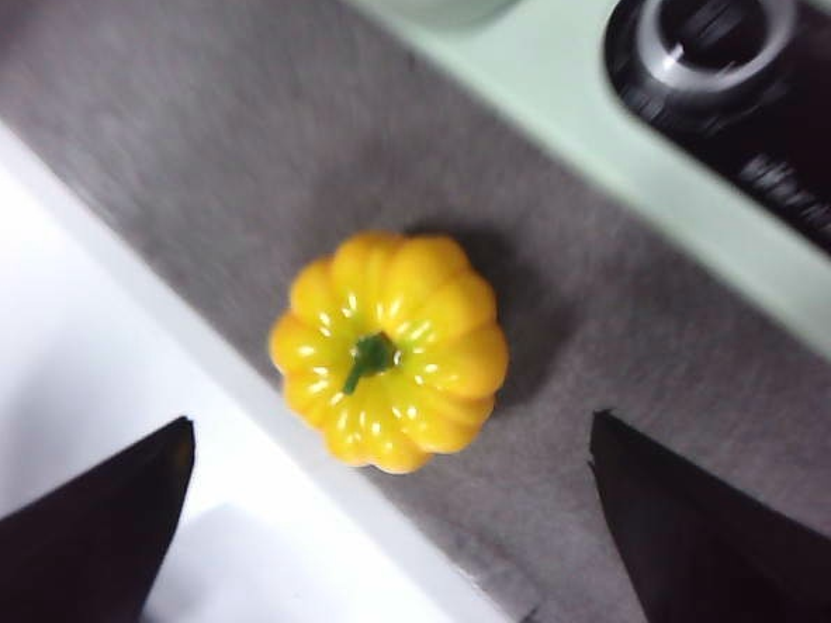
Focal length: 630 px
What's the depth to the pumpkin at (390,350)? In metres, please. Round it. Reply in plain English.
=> Its depth is about 0.20 metres.
